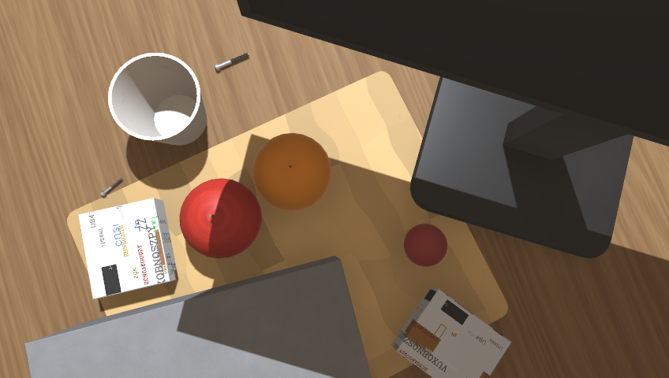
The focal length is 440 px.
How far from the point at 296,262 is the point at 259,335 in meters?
0.113

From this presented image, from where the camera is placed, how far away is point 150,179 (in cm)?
46.1

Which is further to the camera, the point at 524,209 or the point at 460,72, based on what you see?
the point at 524,209

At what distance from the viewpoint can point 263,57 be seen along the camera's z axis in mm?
482

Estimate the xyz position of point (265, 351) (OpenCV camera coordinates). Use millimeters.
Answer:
(-55, 130, 354)

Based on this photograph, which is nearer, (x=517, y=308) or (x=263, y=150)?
(x=263, y=150)

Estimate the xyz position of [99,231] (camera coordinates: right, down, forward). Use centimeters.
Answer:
(-22.5, 4.1, 42.4)

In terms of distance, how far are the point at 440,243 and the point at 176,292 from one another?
268 mm

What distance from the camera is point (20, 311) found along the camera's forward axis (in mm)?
440

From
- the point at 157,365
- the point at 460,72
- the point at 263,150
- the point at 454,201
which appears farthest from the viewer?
the point at 454,201

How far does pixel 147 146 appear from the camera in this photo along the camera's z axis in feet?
1.526

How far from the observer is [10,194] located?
453 mm

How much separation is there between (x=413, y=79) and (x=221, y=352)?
33.5 cm

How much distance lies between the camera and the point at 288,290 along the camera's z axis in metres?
0.360

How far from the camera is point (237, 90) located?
1.565ft

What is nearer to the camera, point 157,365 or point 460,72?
point 460,72

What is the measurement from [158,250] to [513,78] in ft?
1.124

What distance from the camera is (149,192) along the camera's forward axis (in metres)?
0.459

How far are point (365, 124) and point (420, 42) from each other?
190mm

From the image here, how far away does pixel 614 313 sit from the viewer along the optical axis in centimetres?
46.8

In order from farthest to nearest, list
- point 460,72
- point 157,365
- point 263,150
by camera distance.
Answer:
point 263,150
point 157,365
point 460,72

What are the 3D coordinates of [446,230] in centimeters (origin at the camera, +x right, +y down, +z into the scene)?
(11.8, 4.4, 47.0)

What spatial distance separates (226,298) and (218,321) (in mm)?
19
